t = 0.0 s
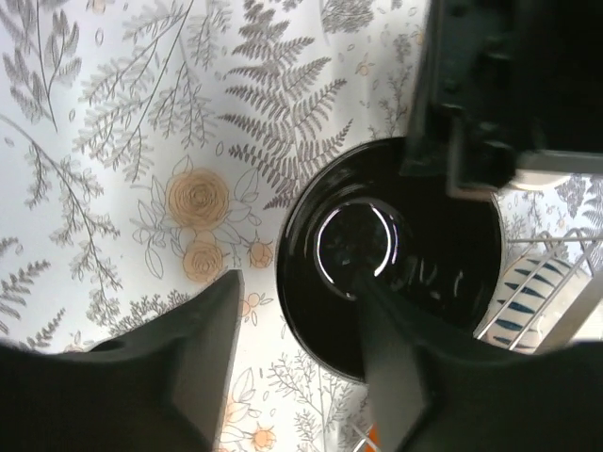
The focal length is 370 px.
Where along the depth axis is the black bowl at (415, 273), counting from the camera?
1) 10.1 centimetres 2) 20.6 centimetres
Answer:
2
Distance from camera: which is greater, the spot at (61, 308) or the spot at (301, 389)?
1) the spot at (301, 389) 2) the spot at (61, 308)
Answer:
1
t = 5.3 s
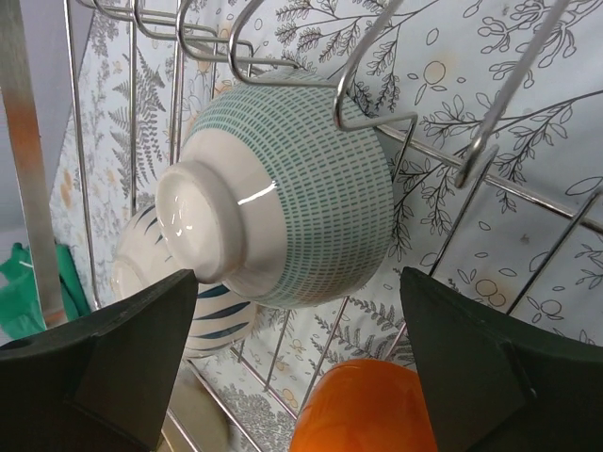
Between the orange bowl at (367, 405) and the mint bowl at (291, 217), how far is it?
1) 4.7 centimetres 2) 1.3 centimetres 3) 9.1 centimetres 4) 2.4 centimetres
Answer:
3
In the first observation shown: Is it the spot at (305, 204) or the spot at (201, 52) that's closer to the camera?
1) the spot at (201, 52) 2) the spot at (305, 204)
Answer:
2
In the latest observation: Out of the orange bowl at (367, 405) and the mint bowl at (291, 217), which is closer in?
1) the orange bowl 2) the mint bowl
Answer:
2
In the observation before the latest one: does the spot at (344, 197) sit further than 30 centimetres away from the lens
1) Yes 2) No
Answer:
2
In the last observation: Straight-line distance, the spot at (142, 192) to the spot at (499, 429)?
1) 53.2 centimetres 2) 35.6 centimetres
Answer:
2
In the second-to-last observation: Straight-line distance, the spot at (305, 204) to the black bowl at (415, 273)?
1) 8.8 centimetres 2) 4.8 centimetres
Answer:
1
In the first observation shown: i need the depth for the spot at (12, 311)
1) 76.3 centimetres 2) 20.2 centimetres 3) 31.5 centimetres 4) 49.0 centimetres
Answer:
2
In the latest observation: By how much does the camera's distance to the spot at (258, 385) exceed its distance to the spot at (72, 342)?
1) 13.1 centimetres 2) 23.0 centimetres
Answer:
2
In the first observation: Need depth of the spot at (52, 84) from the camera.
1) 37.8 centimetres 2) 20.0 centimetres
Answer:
2
